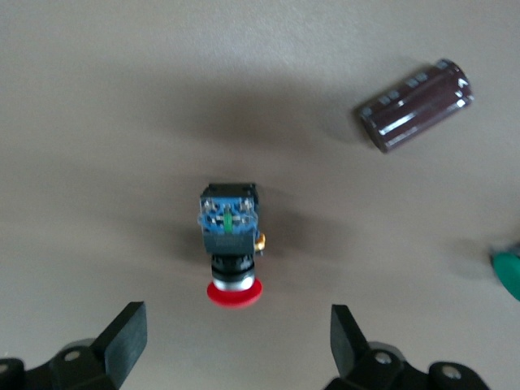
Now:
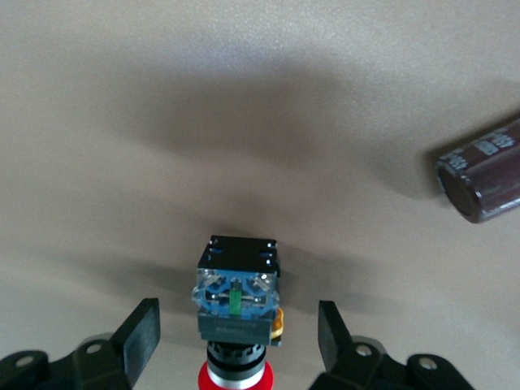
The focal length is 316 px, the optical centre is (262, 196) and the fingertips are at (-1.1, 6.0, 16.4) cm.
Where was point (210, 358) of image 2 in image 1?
[214, 270]
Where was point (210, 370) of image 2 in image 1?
[215, 278]
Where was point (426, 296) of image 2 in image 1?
[371, 220]
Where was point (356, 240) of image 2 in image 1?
[313, 179]
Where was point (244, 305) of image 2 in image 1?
[234, 225]
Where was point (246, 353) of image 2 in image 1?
[239, 263]
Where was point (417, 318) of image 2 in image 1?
[367, 238]
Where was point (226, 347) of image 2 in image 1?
[224, 258]
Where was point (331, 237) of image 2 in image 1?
[295, 178]
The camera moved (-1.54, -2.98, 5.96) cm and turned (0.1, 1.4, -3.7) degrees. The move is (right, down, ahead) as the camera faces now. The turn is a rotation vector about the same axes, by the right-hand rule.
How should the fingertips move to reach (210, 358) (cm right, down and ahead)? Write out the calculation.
Match in image 1: (214, 270)
Lens distortion: small
Without the rotation = (214, 270) rotated by (-0.1, -1.4, 3.7) degrees = (201, 267)
Parallax in y = 267 - 358 = -91 px
Pixels from centre = 267 - 196 = 71 px
Depth = (focal length · move down - pixels from centre · move ahead) / parallax = (316 · (-2.98) - 71 · 5.96) / (-91) = (-941.68 - 423.16) / (-91) = -1364.84 / (-91) = 15.0 cm
Right of the camera = (x - centre x) · depth / focal length = (210 - 262) · 15.0 / 316 = -2.5 cm
Down from the camera = (y - centre y) · depth / focal length = (358 - 196) · 15.0 / 316 = 7.7 cm
From the fingertips = (right, down, depth) - fingertips = (-2.5, 7.7, 15.0) - (-1.1, 6.0, 16.4) = (-1.4, 1.7, -1.4) cm
Between the fingers? maybe
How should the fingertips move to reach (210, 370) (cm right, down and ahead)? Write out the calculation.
Match in image 1: (215, 278)
Lens distortion: small
Without the rotation = (215, 278) rotated by (-0.1, -1.4, 3.7) degrees = (202, 275)
Parallax in y = 275 - 370 = -95 px
Pixels from centre = 275 - 196 = 79 px
Depth = (focal length · move down - pixels from centre · move ahead) / parallax = (316 · (-2.98) - 79 · 5.96) / (-95) = (-941.68 - 470.84) / (-95) = -1412.52 / (-95) = 14.9 cm
Right of the camera = (x - centre x) · depth / focal length = (210 - 262) · 14.9 / 316 = -2.5 cm
Down from the camera = (y - centre y) · depth / focal length = (370 - 196) · 14.9 / 316 = 8.2 cm
From the fingertips = (right, down, depth) - fingertips = (-2.5, 8.2, 14.9) - (-1.1, 6.0, 16.4) = (-1.4, 2.2, -1.5) cm
Between the fingers? no
